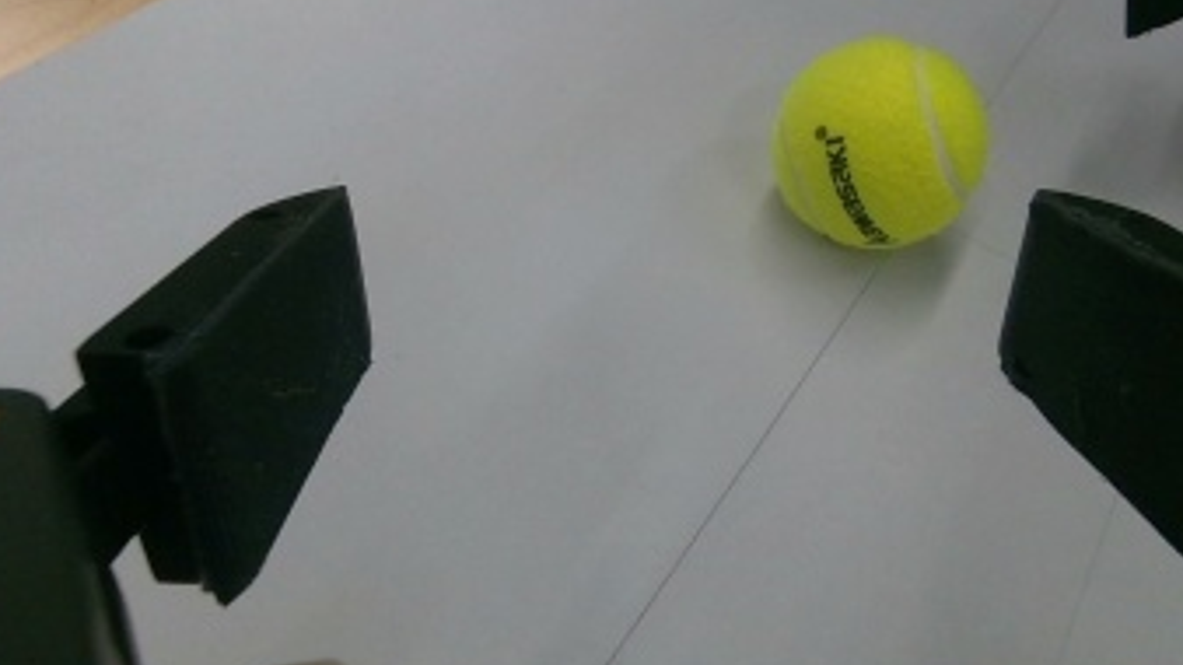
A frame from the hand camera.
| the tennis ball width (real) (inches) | 2.5 |
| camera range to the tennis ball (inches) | 8.5 |
